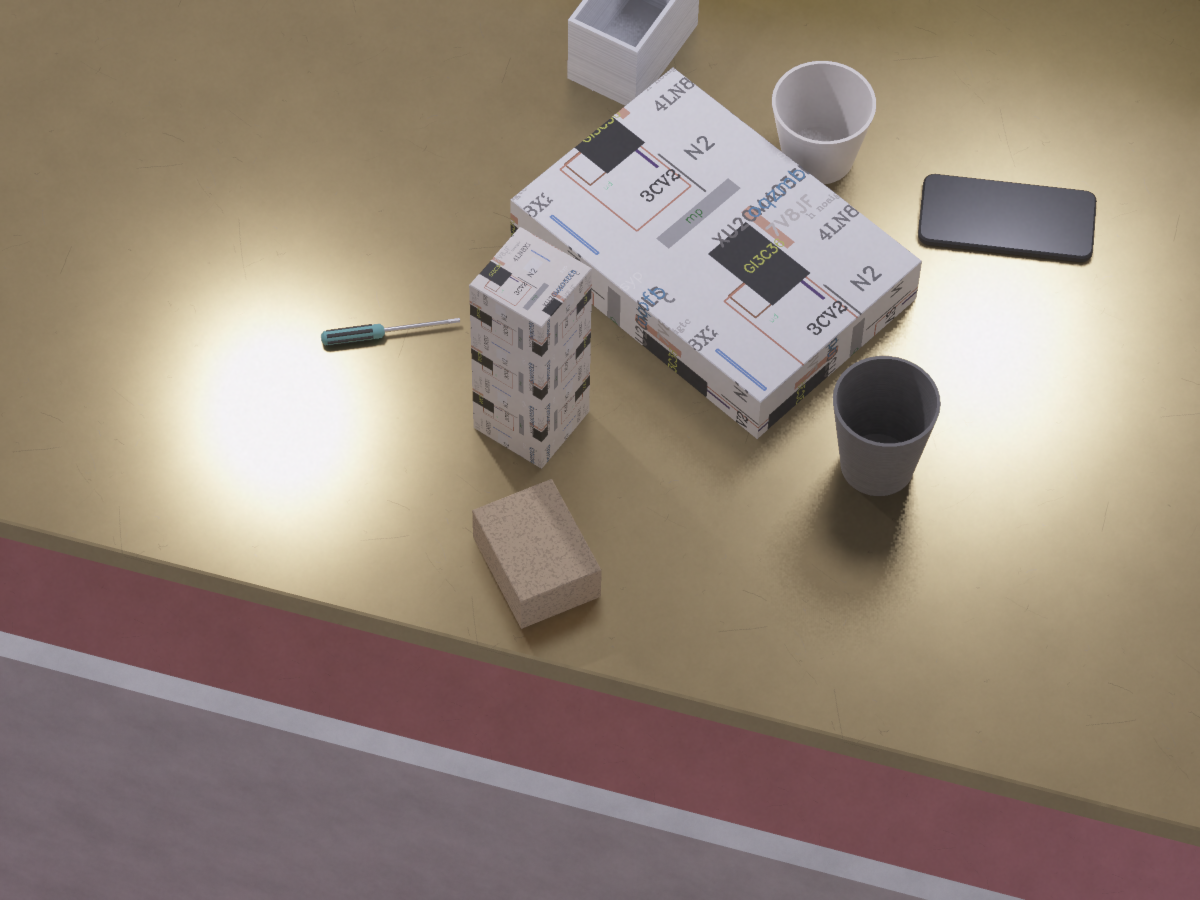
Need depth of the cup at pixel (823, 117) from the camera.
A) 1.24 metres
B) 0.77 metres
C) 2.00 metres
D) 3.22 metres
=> D
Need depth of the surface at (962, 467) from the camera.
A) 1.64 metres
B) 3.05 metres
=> B
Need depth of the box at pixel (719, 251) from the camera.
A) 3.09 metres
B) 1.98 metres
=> A
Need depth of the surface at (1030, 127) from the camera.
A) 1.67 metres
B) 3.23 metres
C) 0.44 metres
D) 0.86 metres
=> B
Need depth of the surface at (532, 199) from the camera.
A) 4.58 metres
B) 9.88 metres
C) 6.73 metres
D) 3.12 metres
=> D
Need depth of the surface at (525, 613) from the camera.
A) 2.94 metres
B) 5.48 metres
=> A
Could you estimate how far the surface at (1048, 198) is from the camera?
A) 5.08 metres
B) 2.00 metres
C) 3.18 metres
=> C
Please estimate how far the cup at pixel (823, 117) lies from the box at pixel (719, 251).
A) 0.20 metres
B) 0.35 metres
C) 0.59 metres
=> A
